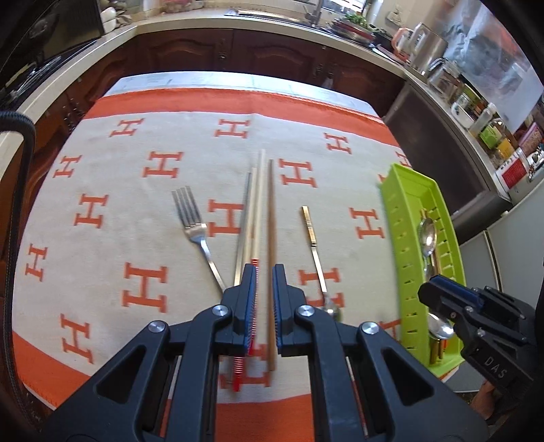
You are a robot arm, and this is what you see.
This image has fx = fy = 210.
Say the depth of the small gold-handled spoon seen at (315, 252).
8.5 inches.

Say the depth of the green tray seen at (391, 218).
10.0 inches.

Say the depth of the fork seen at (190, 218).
8.1 inches.

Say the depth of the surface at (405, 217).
8.7 inches.

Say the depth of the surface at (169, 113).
11.2 inches.

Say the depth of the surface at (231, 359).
5.8 inches.

